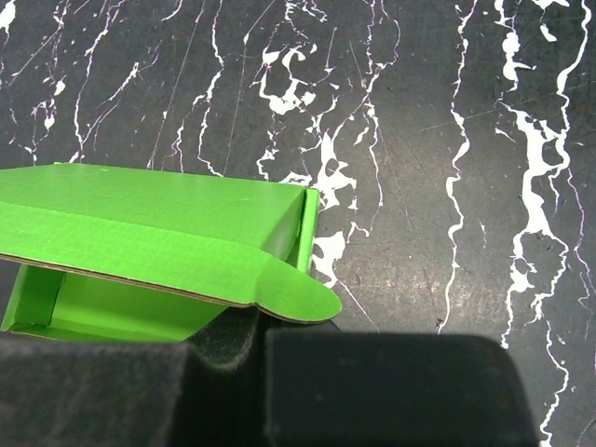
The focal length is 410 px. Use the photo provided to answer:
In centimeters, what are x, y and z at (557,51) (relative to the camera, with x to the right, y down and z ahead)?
(13.4, -8.9, 20.7)

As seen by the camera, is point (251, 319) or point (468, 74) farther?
point (468, 74)

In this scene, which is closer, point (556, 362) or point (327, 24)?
point (556, 362)

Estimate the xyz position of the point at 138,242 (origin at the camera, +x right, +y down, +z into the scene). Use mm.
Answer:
(-38, 5, 95)

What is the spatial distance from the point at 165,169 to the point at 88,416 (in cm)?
19.7

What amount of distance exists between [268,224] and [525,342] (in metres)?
0.132

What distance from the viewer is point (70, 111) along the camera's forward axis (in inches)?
9.01

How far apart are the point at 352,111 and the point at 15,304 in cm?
18.6

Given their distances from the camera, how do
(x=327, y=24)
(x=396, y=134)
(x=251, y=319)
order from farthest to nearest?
(x=327, y=24), (x=396, y=134), (x=251, y=319)

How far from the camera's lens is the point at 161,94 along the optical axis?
22.5cm

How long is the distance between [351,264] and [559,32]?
16.4cm

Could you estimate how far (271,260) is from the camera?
0.322ft

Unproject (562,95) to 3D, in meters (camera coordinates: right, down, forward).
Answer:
(0.133, -0.064, 0.201)

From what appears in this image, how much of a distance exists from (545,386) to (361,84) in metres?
0.166

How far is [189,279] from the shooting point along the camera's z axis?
90 millimetres

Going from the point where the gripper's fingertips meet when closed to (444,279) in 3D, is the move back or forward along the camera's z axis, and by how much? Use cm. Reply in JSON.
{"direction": "forward", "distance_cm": 3.6}

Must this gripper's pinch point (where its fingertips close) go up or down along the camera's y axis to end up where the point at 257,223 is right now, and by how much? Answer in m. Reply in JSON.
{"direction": "up", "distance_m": 0.019}

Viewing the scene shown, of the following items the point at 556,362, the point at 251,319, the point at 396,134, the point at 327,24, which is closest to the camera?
the point at 251,319

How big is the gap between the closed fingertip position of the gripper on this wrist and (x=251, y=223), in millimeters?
37

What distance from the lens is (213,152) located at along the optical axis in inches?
8.38

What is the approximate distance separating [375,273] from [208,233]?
10.7 cm

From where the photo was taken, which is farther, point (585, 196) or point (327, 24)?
point (327, 24)

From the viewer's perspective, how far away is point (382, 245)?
0.192 metres

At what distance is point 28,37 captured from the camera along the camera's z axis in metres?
0.245

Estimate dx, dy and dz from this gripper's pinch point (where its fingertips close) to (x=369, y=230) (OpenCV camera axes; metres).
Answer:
(0.042, -0.016, 0.045)

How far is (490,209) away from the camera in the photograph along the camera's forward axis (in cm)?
19.1

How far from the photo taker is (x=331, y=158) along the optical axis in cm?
20.5
